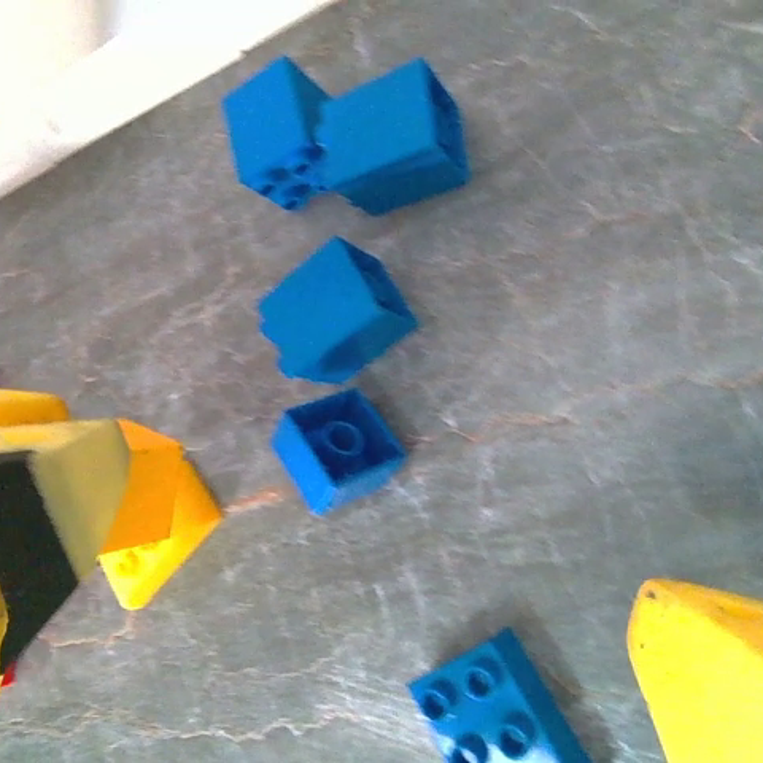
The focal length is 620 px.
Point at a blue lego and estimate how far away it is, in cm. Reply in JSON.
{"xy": [488, 706], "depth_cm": 17.3}
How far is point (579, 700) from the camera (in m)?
0.178
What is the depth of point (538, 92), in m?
0.205
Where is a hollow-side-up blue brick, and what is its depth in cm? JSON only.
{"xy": [393, 142], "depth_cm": 19.6}
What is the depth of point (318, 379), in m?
0.220
